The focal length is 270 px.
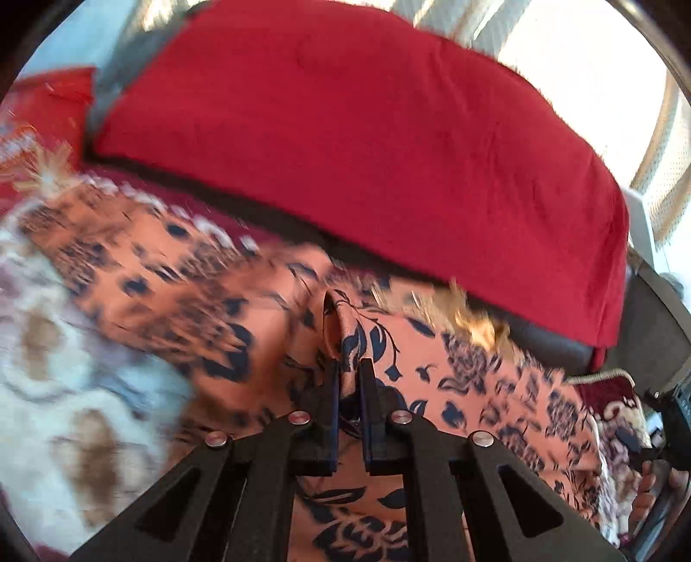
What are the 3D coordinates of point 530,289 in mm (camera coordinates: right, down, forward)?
(306, -5, 359)

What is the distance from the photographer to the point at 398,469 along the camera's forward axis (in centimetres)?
6.5

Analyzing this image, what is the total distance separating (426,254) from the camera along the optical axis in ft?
1.155

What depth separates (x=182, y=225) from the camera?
21.9 cm

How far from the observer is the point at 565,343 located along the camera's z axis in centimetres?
38.0

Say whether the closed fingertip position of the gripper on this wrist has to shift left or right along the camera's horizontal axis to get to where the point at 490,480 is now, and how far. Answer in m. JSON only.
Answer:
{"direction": "right", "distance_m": 0.037}

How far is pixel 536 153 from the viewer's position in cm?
34.7

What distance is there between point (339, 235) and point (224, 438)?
1.009ft

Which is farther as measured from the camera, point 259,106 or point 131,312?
point 259,106

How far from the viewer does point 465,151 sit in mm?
343

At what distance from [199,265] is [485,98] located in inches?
20.34

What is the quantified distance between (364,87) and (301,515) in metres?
0.495

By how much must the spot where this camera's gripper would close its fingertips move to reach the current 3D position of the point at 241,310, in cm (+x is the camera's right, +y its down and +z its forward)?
(-5.8, -2.5, 1.1)

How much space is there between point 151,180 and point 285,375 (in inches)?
13.68

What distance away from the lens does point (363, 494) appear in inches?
4.16

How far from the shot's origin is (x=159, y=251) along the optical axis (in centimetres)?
18.0

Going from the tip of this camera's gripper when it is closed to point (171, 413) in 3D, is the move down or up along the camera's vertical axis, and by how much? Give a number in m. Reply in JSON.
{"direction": "down", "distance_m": 0.030}

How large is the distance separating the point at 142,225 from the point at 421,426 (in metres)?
0.258

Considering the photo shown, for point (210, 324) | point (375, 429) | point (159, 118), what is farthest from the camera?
point (159, 118)

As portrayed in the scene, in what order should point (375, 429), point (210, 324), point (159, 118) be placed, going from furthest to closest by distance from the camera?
point (159, 118) > point (210, 324) > point (375, 429)

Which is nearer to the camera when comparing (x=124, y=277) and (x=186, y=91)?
(x=124, y=277)

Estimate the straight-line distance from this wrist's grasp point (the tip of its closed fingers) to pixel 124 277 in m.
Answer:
0.169

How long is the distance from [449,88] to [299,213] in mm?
343

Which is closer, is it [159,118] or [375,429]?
[375,429]

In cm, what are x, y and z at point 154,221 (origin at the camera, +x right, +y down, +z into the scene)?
(-18.0, -6.7, 19.8)

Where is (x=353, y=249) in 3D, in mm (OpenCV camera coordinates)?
(12, -58, 349)

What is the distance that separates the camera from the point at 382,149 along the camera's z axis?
34.0cm
